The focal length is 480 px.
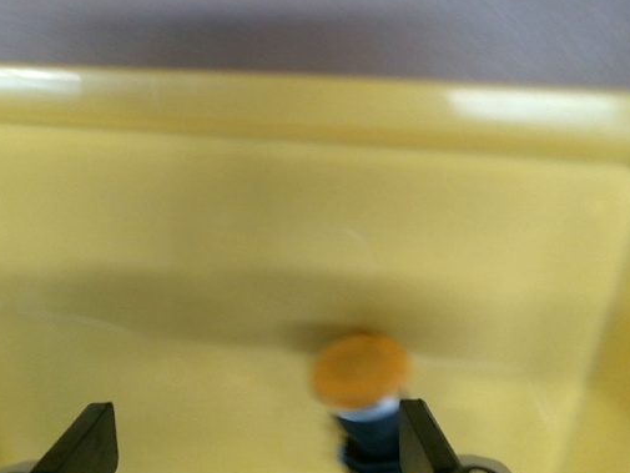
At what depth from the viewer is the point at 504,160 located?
0.17m

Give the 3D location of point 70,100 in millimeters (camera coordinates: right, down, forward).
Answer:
(-80, -45, 153)

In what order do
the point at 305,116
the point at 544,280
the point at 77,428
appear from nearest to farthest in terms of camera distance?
1. the point at 77,428
2. the point at 305,116
3. the point at 544,280

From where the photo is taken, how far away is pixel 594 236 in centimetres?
17.6

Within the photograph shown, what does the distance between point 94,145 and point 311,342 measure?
119mm

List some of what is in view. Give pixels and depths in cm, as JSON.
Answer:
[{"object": "yellow-capped button", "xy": [368, 412], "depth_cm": 17.6}]

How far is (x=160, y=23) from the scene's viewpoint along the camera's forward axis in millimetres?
165

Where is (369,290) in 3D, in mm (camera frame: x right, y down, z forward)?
(22, 21, 193)

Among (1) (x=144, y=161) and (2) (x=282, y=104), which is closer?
(2) (x=282, y=104)

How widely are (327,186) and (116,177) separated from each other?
84 mm

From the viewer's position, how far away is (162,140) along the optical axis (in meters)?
0.18

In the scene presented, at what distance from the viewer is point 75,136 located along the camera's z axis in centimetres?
18.3

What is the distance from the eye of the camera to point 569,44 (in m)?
0.15

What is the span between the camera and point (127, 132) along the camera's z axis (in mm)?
179

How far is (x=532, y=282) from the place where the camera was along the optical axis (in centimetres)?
18.4

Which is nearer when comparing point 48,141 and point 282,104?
point 282,104

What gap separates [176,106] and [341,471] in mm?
180

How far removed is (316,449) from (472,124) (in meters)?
0.16
